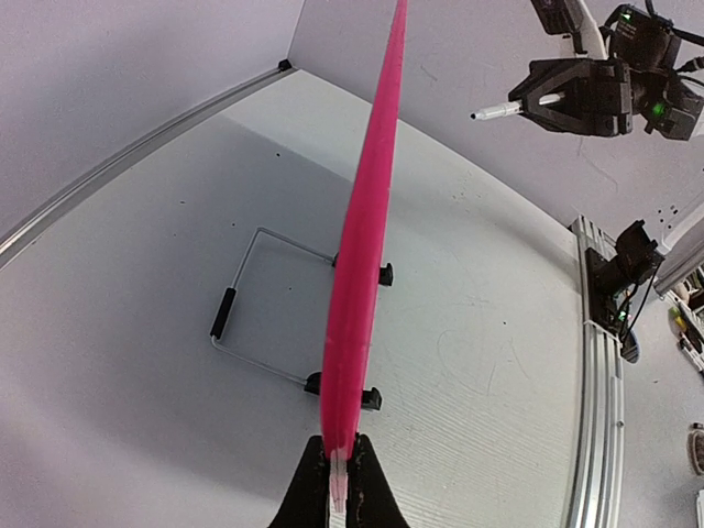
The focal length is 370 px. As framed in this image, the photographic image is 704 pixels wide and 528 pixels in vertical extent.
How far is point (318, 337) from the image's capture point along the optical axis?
1.251 feet

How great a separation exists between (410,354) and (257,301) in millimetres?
177

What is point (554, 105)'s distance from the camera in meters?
0.263

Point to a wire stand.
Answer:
[223,314]

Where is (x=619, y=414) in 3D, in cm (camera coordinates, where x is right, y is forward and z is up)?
(42.2, 42.8, -23.9)

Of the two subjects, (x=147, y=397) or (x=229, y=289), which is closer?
(x=147, y=397)

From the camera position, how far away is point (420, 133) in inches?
28.56

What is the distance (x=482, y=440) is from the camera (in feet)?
1.183

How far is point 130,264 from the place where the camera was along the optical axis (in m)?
0.356

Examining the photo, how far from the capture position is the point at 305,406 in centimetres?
33.1

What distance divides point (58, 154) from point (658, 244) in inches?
34.60

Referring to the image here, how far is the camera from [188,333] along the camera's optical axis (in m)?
0.335

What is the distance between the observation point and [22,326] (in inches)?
10.65

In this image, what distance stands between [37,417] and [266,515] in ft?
0.719

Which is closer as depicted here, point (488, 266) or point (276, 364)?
point (276, 364)

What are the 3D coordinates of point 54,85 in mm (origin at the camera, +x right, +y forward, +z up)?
(-319, 298, 190)

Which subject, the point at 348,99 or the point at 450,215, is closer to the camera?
the point at 450,215

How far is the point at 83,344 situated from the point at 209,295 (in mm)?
141
